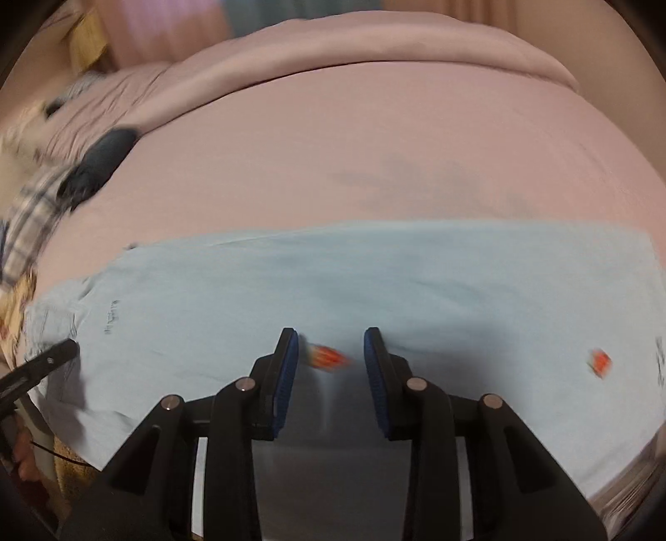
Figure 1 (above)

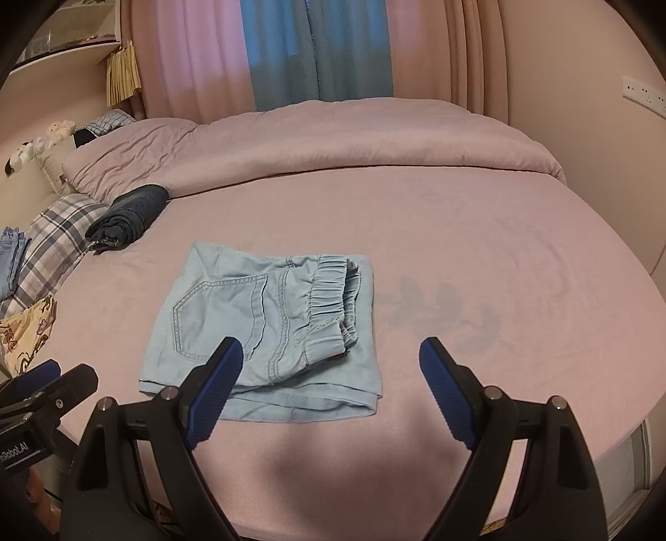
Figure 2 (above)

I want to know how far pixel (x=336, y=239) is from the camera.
38.4 cm
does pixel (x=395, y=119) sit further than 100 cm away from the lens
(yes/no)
no
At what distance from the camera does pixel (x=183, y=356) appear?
22.3 cm
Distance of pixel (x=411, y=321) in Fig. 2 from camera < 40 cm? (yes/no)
yes
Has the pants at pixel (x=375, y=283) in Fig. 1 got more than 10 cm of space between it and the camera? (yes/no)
yes
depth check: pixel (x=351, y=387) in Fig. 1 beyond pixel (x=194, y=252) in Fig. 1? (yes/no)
no
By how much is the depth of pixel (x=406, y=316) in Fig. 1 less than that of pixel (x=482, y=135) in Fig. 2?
42.4 cm
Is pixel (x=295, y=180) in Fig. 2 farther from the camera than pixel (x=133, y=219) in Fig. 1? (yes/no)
yes
